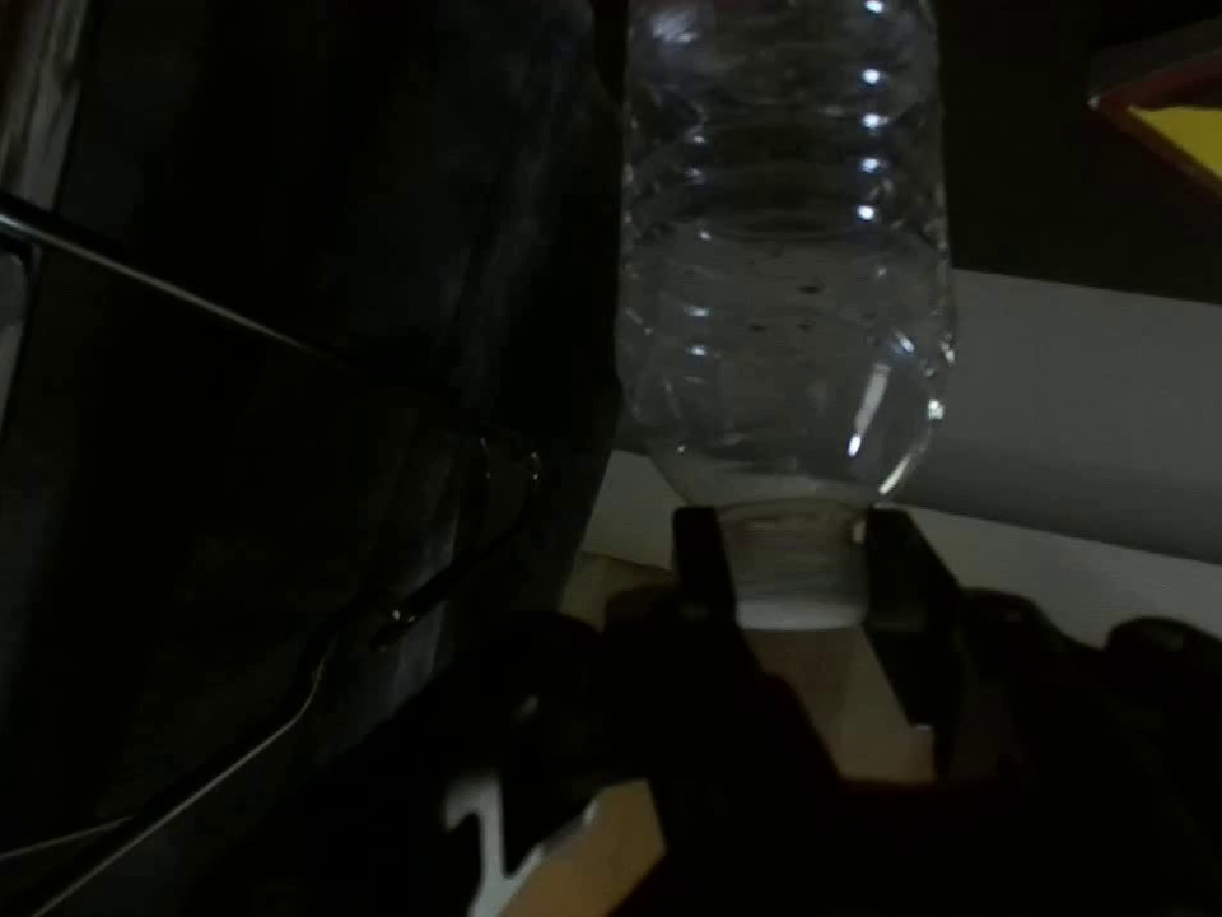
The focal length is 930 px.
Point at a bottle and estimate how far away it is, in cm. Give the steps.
Position in the image: (787, 280)
Endpoints: (619, 314), (951, 314)
Span in pixels = 951 - 619 = 332 px
Real span ≈ 5.8 cm
Depth = focal length * real span / span in pixels = 930 * 5.8 / 332 = 16.2 cm
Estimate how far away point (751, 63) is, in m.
0.16
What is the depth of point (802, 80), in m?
0.16
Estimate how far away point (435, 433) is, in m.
0.32
